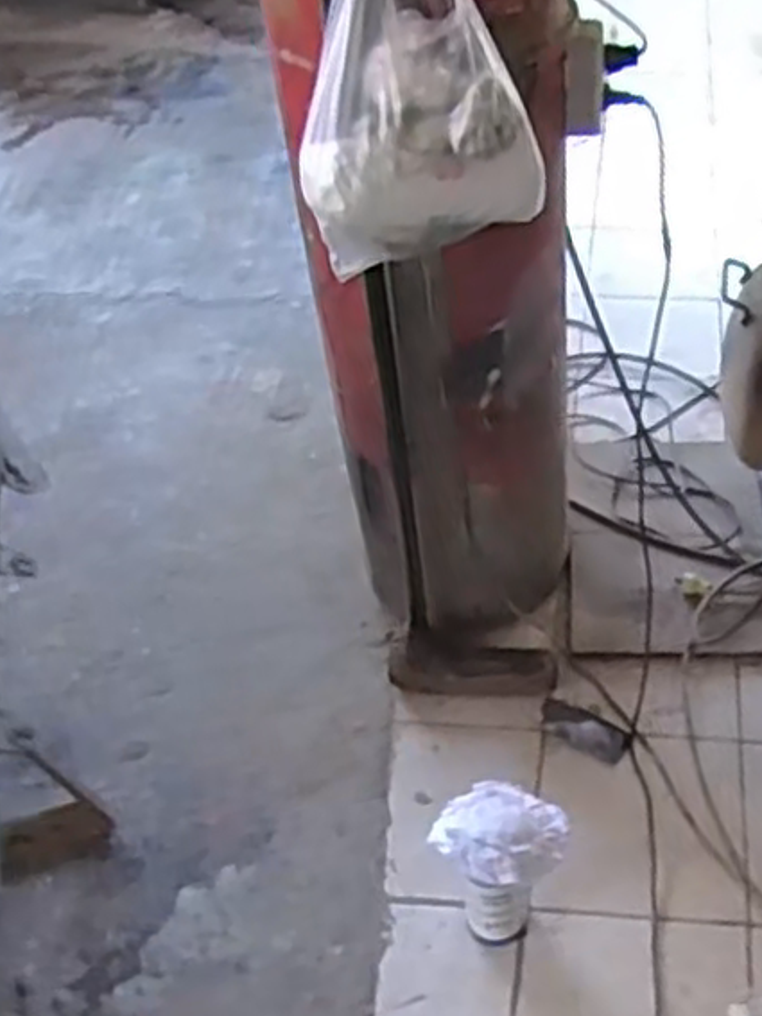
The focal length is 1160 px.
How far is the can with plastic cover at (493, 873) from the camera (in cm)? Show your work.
Endpoints: (548, 801), (476, 939)
True span ~ 20.3 cm
Span in pixels = sqrt((548 - 476)**2 + (939 - 801)**2) = 156 px
Distance = focal length * true span / span in pixels = 1160 * 20.3 / 156 = 150.9 cm
